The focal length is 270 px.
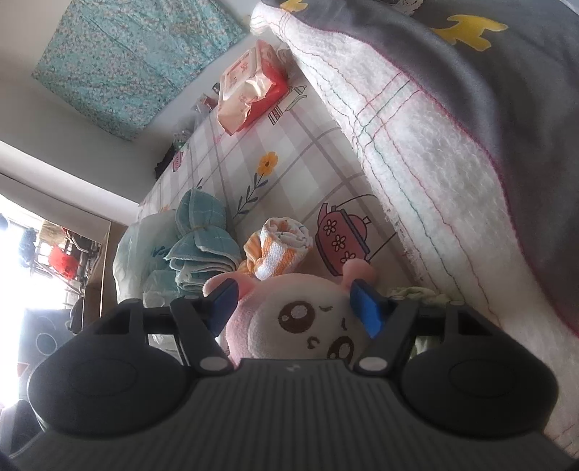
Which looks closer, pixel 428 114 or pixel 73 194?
pixel 428 114

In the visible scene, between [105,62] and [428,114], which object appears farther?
[105,62]

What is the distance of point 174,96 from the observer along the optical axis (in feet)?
5.449

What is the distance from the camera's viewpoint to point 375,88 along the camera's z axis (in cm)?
17.8

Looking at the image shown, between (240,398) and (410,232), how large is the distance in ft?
0.461

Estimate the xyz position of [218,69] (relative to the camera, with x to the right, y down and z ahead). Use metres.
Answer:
(-0.531, -1.071, 1.621)

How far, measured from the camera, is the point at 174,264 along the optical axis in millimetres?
262

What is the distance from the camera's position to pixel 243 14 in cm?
137.1

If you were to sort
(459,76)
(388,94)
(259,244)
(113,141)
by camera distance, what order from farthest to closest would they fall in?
(113,141) → (259,244) → (388,94) → (459,76)

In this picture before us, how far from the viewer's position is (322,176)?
268 millimetres

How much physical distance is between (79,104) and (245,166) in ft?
6.517

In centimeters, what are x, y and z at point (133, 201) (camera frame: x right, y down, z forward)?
(-108.0, -14.3, 159.7)

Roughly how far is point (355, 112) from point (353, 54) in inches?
2.41

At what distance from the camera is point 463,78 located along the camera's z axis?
13.6cm

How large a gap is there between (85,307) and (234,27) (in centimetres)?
174.6

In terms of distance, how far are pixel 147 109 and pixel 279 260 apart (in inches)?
77.81

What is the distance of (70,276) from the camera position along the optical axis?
1.678 metres

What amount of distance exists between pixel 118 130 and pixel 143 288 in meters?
1.978

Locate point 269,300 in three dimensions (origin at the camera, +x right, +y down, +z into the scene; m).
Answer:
(-0.012, 0.037, 0.126)

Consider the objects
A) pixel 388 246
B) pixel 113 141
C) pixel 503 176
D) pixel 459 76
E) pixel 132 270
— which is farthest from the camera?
pixel 113 141

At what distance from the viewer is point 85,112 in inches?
57.17

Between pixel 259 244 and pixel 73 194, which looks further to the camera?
pixel 73 194

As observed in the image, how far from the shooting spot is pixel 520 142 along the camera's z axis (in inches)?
4.45
